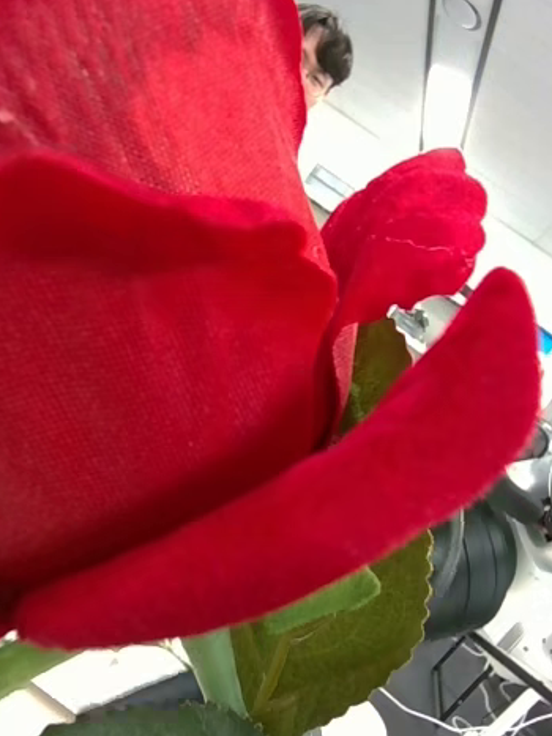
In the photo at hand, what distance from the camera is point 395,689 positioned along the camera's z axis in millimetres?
2733

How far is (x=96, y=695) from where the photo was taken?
1.799ft

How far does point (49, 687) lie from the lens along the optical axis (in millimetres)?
515

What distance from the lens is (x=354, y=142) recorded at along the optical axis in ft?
15.773

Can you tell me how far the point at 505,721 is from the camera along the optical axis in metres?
2.595
